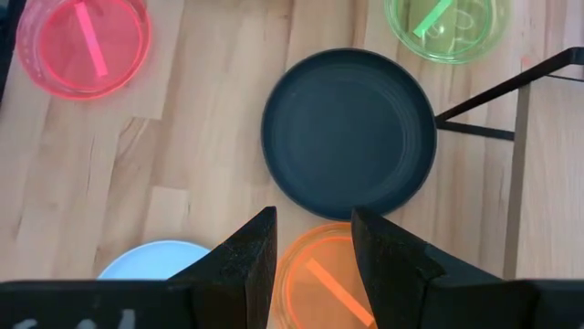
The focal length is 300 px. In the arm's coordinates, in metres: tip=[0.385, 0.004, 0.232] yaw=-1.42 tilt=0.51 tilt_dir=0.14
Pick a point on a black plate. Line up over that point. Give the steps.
Black plate: pixel (349, 126)
Spot straight below the gripper: (297, 214)
Offset right in the picture ≈ 0.062 m
Offset up in the picture ≈ 0.102 m
Picture right, in the arm's axes = (cos(yaw), sin(yaw)) = (cos(-1.42), sin(-1.42)) = (0.150, -0.989)
Picture up, in the arm's axes = (-sin(yaw), cos(yaw)) = (0.989, 0.150)
Move = offset right × picture right + offset up × picture up = 0.062 × (0.150, -0.989) + 0.102 × (0.989, 0.150) = (0.110, -0.046) m
New position = tip + move = (0.385, 0.004) + (0.110, -0.046) = (0.495, -0.042) m
Distance to move = √(0.110² + (-0.046)²) = 0.119 m
Lined up before the move (within 0.02 m)? 0.119 ≥ 0.02, so no
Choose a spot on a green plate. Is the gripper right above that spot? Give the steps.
Green plate: pixel (451, 30)
Spot straight below the gripper: (297, 214)
Offset right in the picture ≈ 0.197 m
Offset up in the picture ≈ 0.230 m
Picture right, in the arm's axes = (cos(yaw), sin(yaw)) = (cos(-1.42), sin(-1.42)) = (0.150, -0.989)
Picture up, in the arm's axes = (-sin(yaw), cos(yaw)) = (0.989, 0.150)
Move = offset right × picture right + offset up × picture up = 0.197 × (0.150, -0.989) + 0.230 × (0.989, 0.150) = (0.257, -0.160) m
New position = tip + move = (0.385, 0.004) + (0.257, -0.160) = (0.642, -0.156) m
Distance to move = √(0.257² + (-0.160)²) = 0.303 m
Lined up (within 0.02 m)? 0.303 ≥ 0.02, so no
